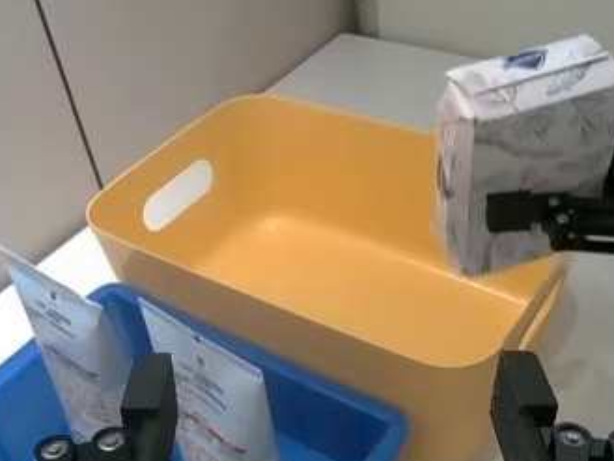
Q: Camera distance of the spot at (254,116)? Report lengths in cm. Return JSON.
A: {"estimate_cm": 62.3}
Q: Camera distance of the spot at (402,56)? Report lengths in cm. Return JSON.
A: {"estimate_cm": 97.0}
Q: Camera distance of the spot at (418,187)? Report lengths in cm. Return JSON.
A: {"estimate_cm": 56.8}
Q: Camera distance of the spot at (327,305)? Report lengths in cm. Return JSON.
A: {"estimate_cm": 59.1}
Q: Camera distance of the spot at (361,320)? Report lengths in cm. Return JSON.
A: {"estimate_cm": 57.4}
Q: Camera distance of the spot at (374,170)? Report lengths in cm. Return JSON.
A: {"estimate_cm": 58.4}
